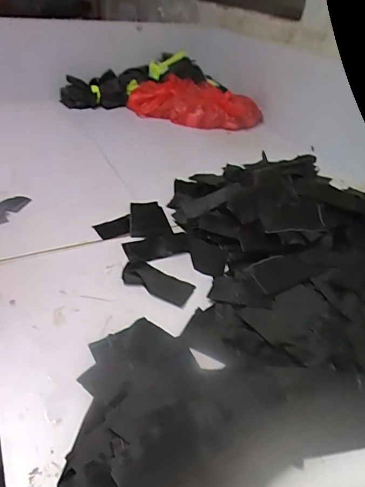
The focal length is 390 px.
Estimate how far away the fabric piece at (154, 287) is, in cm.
59.2
